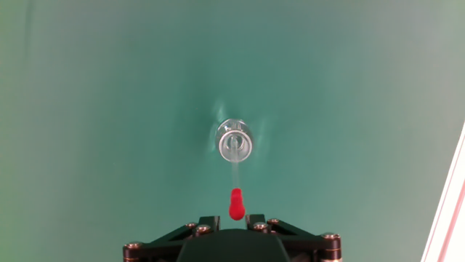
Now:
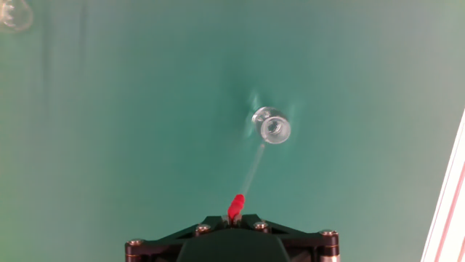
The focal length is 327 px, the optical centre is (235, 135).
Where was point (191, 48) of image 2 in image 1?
[148, 48]
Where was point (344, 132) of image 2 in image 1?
[322, 152]
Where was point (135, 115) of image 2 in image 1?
[82, 121]
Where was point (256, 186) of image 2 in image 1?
[219, 209]
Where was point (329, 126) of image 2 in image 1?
[304, 145]
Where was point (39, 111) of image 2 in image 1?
out of view
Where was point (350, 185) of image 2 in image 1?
[327, 214]
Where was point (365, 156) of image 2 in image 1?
[346, 181]
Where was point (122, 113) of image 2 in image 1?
[67, 118]
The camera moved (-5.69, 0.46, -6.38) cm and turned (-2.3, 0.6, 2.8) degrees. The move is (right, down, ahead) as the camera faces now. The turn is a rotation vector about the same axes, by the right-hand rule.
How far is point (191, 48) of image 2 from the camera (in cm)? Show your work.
Same point in image 1: (148, 48)
Lens distortion: small
With the camera's turn undone = (148, 48) rotated by (2.3, -0.6, -2.8) degrees = (139, 38)
Parallax in x = 139 - 191 = -52 px
Pixels from centre = 139 - 235 = -96 px
Depth = (focal length * move right - pixels from centre * move ahead) / parallax = (327 * (-5.69) - (-96) * (-6.38)) / (-52) = (-1860.63 - 612.48) / (-52) = -2473.11 / (-52) = 47.6 cm
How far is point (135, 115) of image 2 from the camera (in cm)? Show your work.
Same point in image 1: (82, 121)
Lens distortion: small
With the camera's turn undone = (82, 121) rotated by (2.3, -0.6, -2.8) degrees = (77, 115)
Parallax in x = 77 - 135 = -58 px
Pixels from centre = 77 - 235 = -158 px
Depth = (focal length * move right - pixels from centre * move ahead) / parallax = (327 * (-5.69) - (-158) * (-6.38)) / (-58) = (-1860.63 - 1008.04) / (-58) = -2868.67 / (-58) = 49.5 cm
